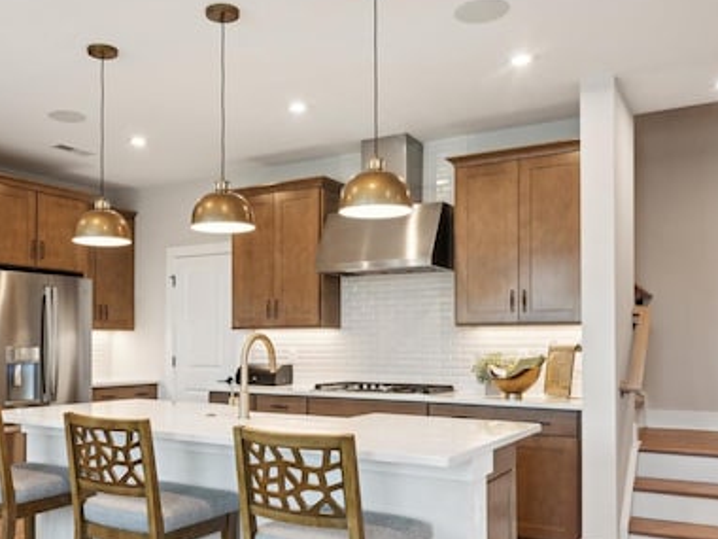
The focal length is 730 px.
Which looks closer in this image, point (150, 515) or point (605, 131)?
point (150, 515)

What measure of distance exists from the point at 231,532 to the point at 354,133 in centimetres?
335

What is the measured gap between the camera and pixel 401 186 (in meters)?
3.05

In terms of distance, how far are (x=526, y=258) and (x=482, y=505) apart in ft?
8.38

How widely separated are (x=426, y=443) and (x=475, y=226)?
9.05ft

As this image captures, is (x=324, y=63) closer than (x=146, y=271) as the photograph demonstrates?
Yes

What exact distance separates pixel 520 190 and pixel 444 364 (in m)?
1.41

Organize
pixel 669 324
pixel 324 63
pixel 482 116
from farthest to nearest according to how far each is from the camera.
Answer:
pixel 669 324, pixel 482 116, pixel 324 63

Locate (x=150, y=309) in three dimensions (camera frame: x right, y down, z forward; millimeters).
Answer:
(-2051, 389, 7001)

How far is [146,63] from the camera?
13.0 ft

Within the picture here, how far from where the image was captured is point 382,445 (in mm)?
2477

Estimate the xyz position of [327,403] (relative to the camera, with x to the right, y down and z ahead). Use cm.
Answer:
(-22, 96, 514)

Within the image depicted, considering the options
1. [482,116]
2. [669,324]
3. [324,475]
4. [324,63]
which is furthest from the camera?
[669,324]

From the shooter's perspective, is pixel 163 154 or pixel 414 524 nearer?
pixel 414 524

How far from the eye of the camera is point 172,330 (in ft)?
22.4

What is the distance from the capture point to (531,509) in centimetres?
440

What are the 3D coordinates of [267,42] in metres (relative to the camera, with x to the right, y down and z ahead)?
(-0.47, -1.13, 3.74)

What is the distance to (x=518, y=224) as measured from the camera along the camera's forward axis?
16.2ft

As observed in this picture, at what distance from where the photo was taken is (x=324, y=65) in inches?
161

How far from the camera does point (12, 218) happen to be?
550 centimetres

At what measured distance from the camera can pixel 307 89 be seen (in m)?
4.48

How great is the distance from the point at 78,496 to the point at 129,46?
2.26m

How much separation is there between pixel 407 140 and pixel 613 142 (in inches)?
62.6
